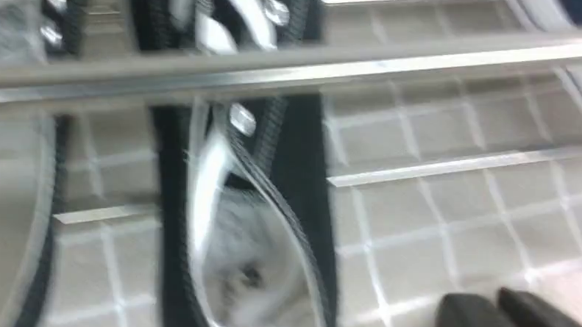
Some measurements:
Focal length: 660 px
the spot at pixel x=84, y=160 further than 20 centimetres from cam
yep
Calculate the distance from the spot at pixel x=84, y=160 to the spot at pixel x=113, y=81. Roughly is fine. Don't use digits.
eighteen centimetres
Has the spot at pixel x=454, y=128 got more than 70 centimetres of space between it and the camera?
nope
